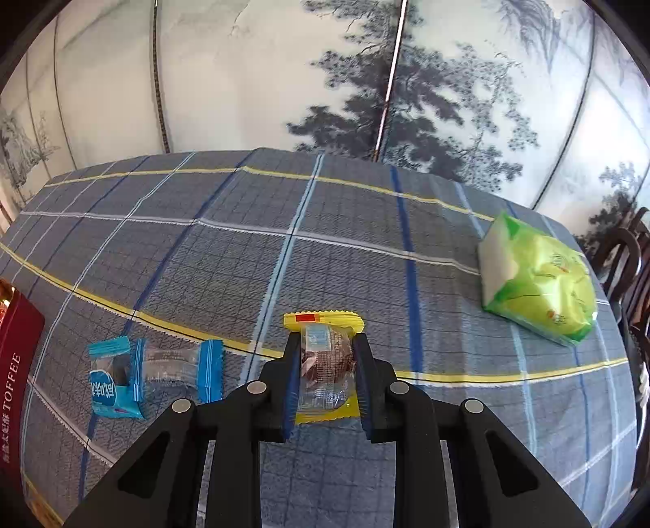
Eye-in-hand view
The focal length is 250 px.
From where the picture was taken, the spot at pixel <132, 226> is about 21.2 centimeters away.
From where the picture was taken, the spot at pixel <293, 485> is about 9.8 centimeters away.
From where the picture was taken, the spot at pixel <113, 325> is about 14.0 centimeters away.
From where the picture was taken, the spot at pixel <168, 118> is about 40.9 centimeters away.
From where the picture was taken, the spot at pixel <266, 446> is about 11.1 centimeters away.
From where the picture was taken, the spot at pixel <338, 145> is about 44.8 centimeters away.
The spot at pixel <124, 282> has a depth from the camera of 16.7 centimeters.
